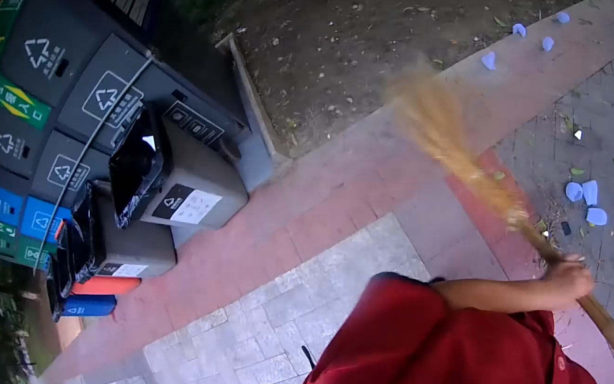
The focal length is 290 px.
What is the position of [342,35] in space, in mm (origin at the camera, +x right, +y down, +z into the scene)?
(200, -1081, 1777)

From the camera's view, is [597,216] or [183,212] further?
[183,212]

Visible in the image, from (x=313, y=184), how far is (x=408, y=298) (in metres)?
1.345

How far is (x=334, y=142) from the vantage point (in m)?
1.657

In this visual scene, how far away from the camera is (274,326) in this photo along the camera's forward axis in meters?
1.554

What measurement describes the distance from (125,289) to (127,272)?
107.8cm

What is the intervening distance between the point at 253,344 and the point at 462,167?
1.559 metres

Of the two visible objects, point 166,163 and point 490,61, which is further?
point 490,61

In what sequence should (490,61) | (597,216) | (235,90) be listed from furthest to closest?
(235,90)
(490,61)
(597,216)

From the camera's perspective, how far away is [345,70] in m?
1.724

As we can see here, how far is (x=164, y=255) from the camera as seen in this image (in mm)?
1909

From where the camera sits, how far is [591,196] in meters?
0.891

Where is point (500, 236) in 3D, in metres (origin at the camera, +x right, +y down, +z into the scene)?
(0.856, 0.214, 1.075)

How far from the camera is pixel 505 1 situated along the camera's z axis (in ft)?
4.387

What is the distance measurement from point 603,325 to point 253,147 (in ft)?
6.126

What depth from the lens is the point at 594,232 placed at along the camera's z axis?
2.837 feet

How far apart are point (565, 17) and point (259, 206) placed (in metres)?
2.559

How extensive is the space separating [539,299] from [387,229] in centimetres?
104.8

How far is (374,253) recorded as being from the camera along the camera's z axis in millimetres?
1369

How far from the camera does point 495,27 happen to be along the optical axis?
1.343 m

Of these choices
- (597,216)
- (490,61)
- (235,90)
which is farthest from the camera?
(235,90)

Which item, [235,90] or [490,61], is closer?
[490,61]

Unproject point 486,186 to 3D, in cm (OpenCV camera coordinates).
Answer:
(45.2, -0.9, 63.1)
